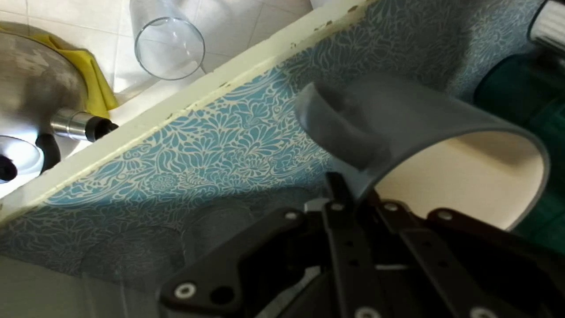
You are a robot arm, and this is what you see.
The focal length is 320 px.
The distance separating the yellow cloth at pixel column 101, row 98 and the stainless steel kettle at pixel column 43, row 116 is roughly 13 cm.
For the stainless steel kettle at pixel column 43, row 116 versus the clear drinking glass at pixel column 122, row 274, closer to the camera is the clear drinking glass.
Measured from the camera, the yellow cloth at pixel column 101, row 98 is 54 cm away.
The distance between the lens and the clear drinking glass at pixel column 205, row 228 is 28 cm.
